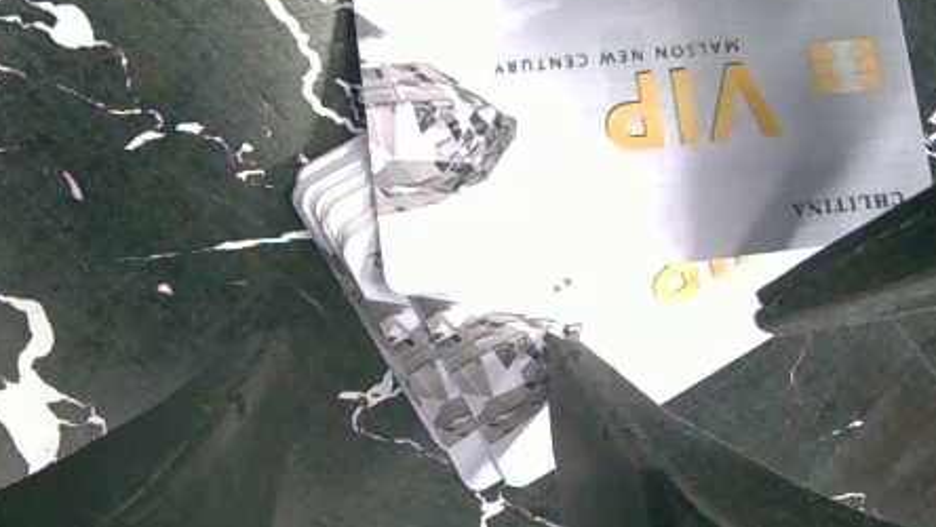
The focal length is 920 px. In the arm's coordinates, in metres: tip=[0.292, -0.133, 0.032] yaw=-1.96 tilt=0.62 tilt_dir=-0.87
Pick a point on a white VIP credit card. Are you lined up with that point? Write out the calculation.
White VIP credit card: pixel (639, 95)
Spot straight below the gripper: (413, 355)
Error right in the picture ≈ 0.034 m
Error up in the picture ≈ 0.042 m
Picture right, in the arm's axes = (cos(yaw), sin(yaw)) = (cos(-1.96), sin(-1.96)) = (-0.379, -0.925)
Picture up, in the arm's axes = (-sin(yaw), cos(yaw)) = (0.925, -0.379)
Move = error right × picture right + error up × picture up = 0.034 × (-0.379, -0.925) + 0.042 × (0.925, -0.379) = (0.026, -0.047) m
Target = tip + move = (0.292, -0.133) + (0.026, -0.047) = (0.318, -0.180) m
Distance to move = √(0.026² + (-0.047)²) = 0.054 m
Lined up (within 0.02 m)? 0.054 ≥ 0.02, so no
